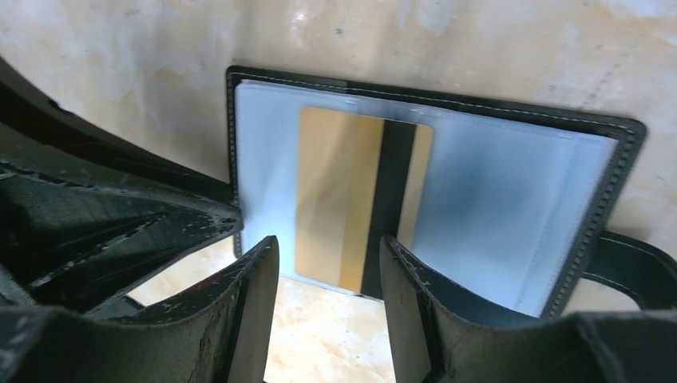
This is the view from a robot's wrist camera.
Query: How far would the fingers have to move in a straight line to touch the gold card at x=343, y=199?
1: 1.9 cm
2: 3.0 cm
Result: 1: 1.9 cm
Query: Is the fingertip distance to the card holder at x=511, y=199 shorter than 20 cm?
1: No
2: Yes
Result: 2: Yes
